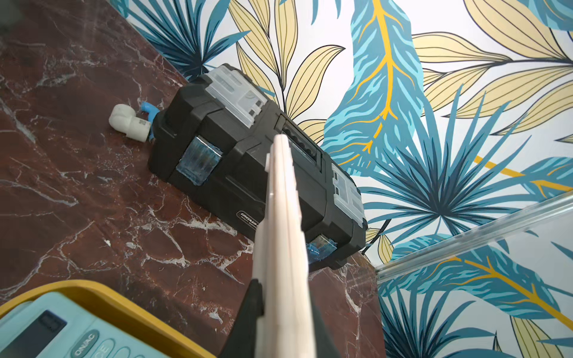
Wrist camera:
How much up-down offset separates the light blue calculator from the TCP's approach line in the tool frame? Use millimetres. Down 77 mm
To get my fingers lined up with the light blue calculator, which way and how far do I move sideways? Use millimetres. Left 177 mm
How far in front of the tool tip does the light blue calculator sit along the tool axis, ignoring sideways offset? Use millimetres. Roughly 24 mm
